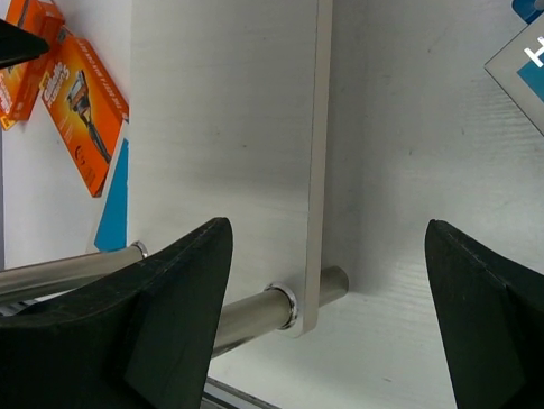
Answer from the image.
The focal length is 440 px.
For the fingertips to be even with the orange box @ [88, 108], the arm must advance 29.0 cm.
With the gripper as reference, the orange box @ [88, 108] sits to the left.
